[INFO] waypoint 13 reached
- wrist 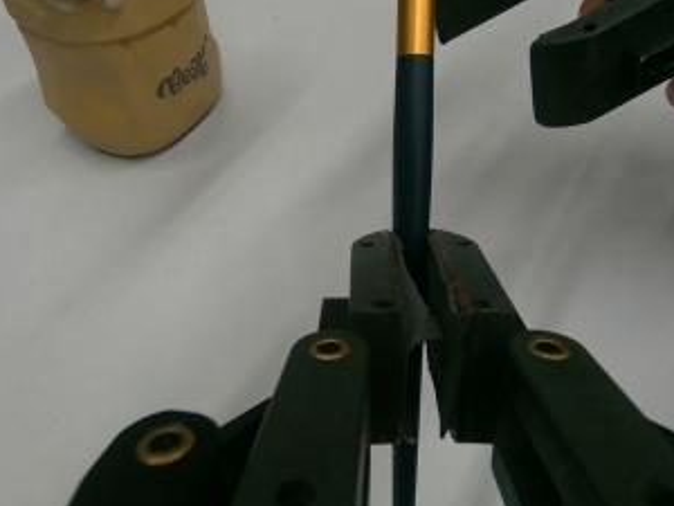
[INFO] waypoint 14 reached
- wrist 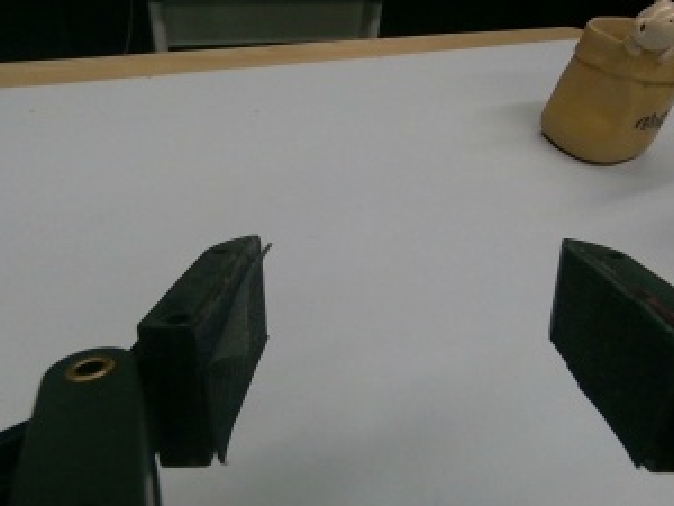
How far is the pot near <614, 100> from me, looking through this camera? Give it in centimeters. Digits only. 30.0
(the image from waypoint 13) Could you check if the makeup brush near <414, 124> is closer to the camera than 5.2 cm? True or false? False
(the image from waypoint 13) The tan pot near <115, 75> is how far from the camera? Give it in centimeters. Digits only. 20.6
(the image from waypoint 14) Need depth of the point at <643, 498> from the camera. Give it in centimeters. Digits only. 16.0
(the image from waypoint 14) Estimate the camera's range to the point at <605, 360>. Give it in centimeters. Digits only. 8.2
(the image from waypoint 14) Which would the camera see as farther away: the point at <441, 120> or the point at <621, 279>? point at <441, 120>
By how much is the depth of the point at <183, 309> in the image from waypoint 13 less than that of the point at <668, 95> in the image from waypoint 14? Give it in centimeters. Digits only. 10.3
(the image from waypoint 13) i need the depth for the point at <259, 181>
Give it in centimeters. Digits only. 23.7
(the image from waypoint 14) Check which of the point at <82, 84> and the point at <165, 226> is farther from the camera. point at <82, 84>
